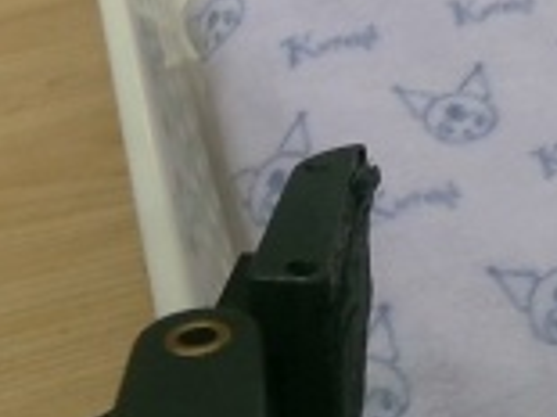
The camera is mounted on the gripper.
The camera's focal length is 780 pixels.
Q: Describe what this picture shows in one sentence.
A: A black gripper reaches over a pale cloth printed with blue cartoon faces and lettering, beside a white raised edge and a light wooden surface.
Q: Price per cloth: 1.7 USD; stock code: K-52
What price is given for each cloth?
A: 1.7 USD
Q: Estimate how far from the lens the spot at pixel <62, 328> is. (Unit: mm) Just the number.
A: 225
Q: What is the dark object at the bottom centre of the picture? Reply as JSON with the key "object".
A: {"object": "robot gripper"}
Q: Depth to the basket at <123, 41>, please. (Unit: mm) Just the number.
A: 163
